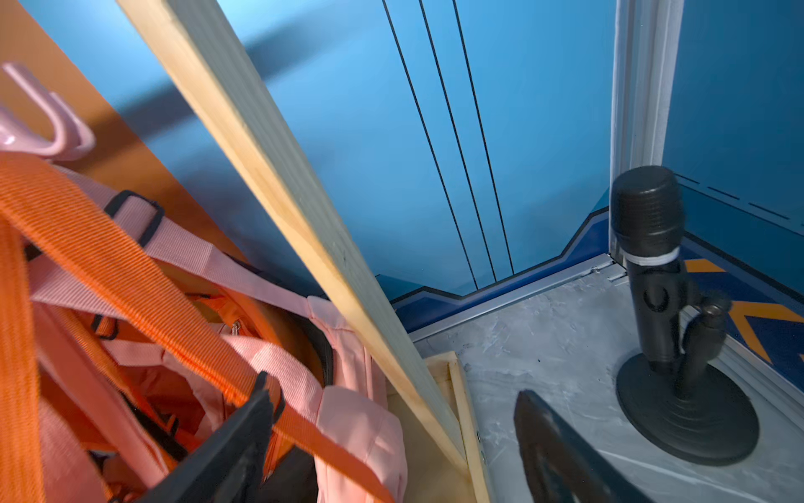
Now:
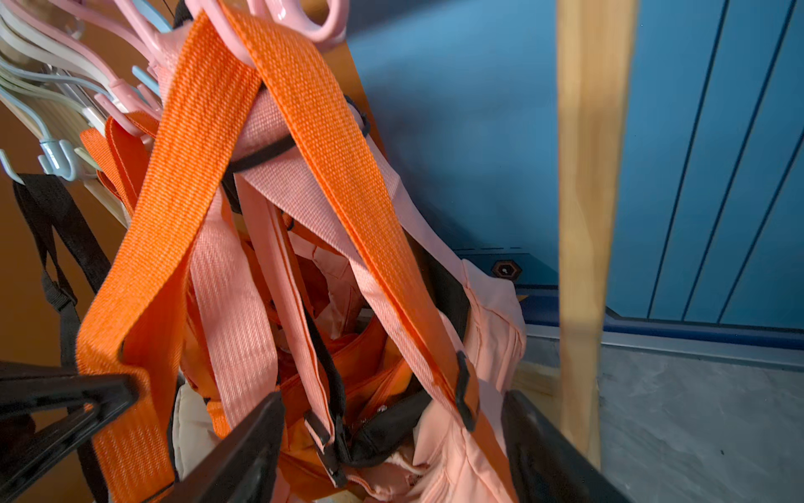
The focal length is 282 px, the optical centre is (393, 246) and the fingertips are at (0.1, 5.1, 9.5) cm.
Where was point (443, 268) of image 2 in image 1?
[285, 310]
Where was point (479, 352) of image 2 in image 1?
[340, 368]
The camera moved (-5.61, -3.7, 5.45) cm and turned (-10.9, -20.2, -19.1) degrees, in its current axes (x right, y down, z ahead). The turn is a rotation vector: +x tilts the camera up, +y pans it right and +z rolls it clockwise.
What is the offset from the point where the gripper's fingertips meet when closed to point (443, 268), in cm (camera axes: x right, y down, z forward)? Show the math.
Match in image 1: (285, 310)
Lens distortion: small
Without the rotation = (285, 310) rotated by (10.9, 20.2, 19.1) degrees = (384, 234)
Parallax in x = 384 − 443 = -59 px
Pixels from centre = 384 − 393 = -9 px
Depth = (focal length × move right − pixels from centre × move ahead) / parallax = (282 × (-5.61) − (-9) × 5.45) / (-59) = (-1582.02 − (-49.05)) / (-59) = -1532.97 / (-59) = 26.0 cm
Right of the camera = (x − centre x) × depth / focal length = (443 − 393) × 26.0 / 282 = 4.6 cm
Down from the camera = (y − centre y) × depth / focal length = (268 − 246) × 26.0 / 282 = 2.0 cm
Offset = (right, down, depth) − fingertips = (4.6, 2.0, 26.0) − (0.1, 5.1, 9.5) = (4.5, -3.1, 16.5) cm
Between the fingers? no
